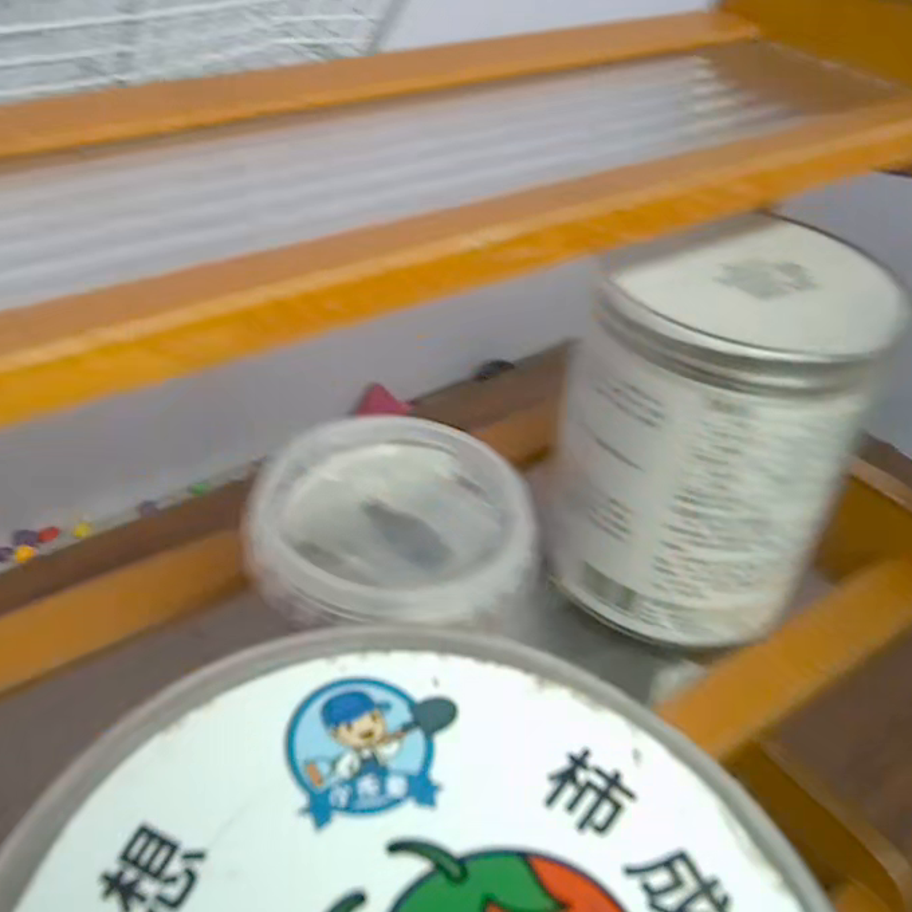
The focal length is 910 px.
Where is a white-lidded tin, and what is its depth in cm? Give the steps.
Pixel: (718, 392)
Edges: (570, 370), (842, 479)
Apparent size = √((842 - 570)² + (479 - 370)²) = 293 px
Physical size ≈ 7.8 cm
Distance = focal length · physical size / apparent size = 910 · 7.8 / 293 = 24.2 cm
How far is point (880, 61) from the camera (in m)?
0.264
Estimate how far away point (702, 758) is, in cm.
8.6
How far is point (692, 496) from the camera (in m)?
0.247
